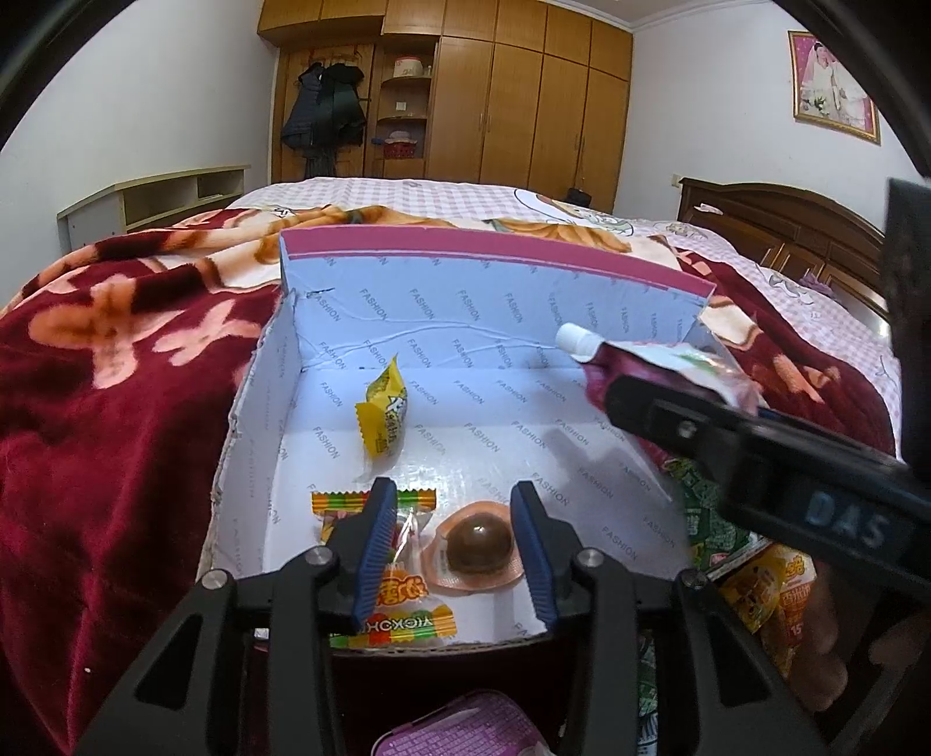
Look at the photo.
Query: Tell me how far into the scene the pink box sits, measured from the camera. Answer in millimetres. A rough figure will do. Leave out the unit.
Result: 183
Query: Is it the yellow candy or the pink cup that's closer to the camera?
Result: pink cup
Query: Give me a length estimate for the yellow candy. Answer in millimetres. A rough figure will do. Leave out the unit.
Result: 47
